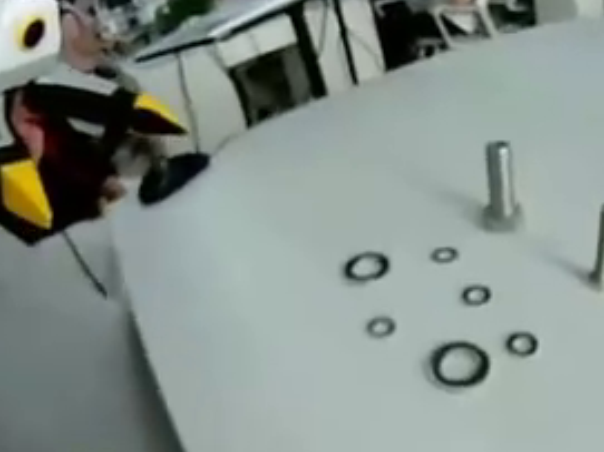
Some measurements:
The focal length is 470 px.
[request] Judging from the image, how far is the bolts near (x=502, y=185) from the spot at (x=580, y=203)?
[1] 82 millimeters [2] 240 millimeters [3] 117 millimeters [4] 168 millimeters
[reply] 1
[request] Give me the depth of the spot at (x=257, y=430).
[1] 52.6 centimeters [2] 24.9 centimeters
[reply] 2
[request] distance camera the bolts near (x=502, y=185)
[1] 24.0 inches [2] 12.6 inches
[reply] 2
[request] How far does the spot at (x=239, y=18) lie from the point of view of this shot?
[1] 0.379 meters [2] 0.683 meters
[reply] 2
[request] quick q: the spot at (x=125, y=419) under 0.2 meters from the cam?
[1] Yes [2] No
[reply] 2
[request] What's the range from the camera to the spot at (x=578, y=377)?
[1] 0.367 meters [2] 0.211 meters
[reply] 2
